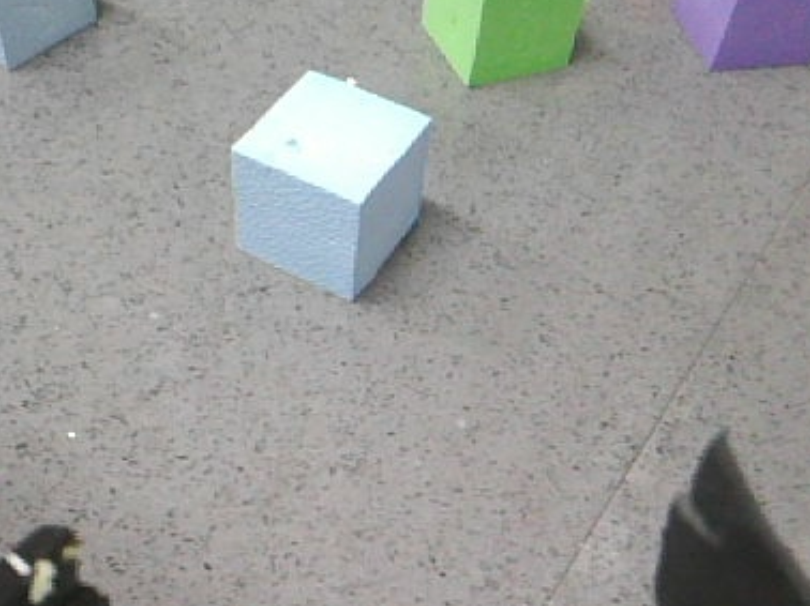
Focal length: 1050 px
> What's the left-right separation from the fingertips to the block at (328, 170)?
Something like 15 mm to the left.
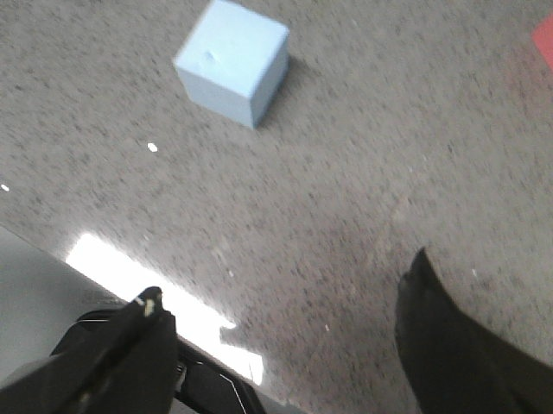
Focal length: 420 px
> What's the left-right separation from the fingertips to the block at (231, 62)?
Something like 34 mm to the left.
